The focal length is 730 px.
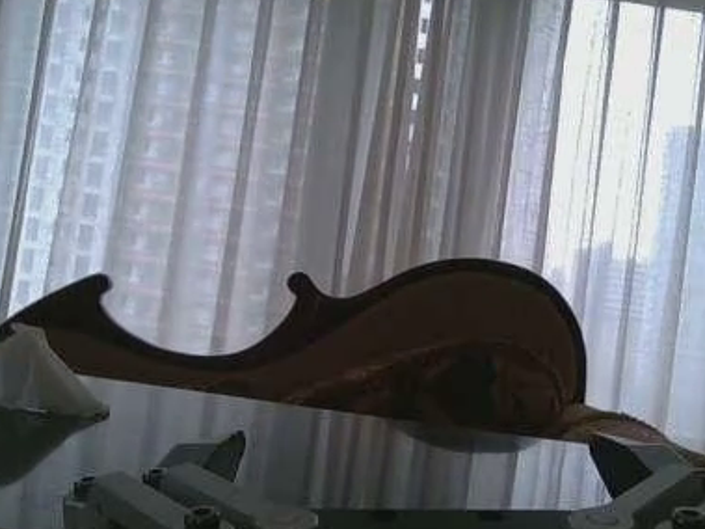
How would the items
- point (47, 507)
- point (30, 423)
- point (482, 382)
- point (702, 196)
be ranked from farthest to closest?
point (702, 196) > point (482, 382) > point (30, 423) > point (47, 507)

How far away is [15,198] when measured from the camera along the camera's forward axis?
8.558 ft

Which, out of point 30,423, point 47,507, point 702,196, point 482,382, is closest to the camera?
point 47,507

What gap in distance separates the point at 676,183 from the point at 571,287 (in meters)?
0.536

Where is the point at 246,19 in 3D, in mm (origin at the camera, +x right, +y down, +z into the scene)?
(-375, -874, 2629)

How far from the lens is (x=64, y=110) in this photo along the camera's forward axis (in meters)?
2.624

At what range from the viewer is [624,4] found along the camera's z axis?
2613 mm

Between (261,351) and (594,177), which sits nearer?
(261,351)

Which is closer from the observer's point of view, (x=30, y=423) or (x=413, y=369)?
(x=30, y=423)

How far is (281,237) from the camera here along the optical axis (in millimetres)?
2584

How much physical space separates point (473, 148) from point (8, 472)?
7.733ft

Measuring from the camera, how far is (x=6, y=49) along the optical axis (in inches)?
104.15

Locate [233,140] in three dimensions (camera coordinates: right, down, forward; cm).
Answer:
(-41.7, -43.7, 260.6)

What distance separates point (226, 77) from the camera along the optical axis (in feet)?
8.592

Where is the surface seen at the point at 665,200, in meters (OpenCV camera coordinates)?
(1.124, -0.230, 2.561)

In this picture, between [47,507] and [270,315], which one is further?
[270,315]

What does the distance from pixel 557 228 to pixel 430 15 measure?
2.935ft

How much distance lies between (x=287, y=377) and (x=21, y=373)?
1363 mm

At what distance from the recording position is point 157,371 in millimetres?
1881

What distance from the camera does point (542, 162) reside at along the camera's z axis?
2598 millimetres

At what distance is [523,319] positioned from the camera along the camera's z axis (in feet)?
6.246

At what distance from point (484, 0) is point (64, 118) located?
1.565 m

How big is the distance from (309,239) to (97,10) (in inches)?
43.96
